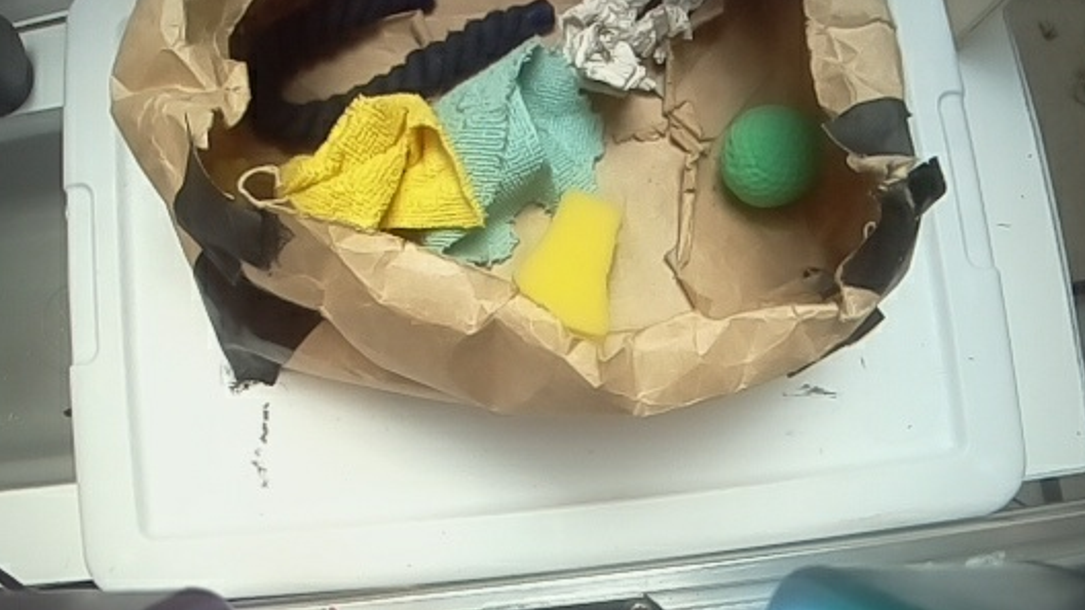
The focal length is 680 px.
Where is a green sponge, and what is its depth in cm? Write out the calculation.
Pixel: (773, 155)
Edge pixels: (770, 103), (770, 208)
Size in pixels = 208 - 103 = 105 px
True size ≈ 4.1 cm
Distance from the camera = focal length × true size / size in pixels = 680 × 4.1 / 105 = 26.6 cm
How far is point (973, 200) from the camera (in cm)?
28.6
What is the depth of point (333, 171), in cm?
25.6
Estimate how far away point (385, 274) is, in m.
0.190
